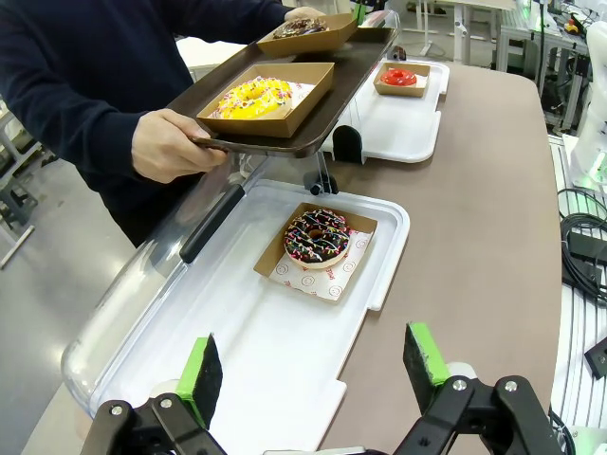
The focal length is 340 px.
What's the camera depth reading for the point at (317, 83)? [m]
0.372 meters
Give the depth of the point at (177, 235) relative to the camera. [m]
0.325 meters
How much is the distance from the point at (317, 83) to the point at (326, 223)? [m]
0.197 meters
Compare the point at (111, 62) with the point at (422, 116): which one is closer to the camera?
the point at (111, 62)
